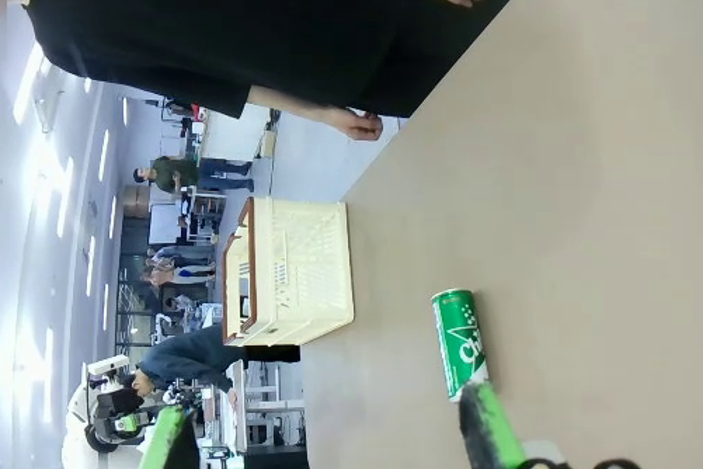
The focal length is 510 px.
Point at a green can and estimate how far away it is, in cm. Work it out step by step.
Position in the image: (463, 355)
Opposite edges: (441, 347), (480, 340)
Size in the image = √((480 − 441)² + (347 − 340)²) = 40 px
True size ≈ 4.7 cm
Depth = focal length × true size ÷ size in the image = 510 × 4.7 ÷ 40 = 59.9 cm
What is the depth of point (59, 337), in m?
4.20
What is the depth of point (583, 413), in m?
0.44
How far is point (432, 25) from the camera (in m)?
0.71
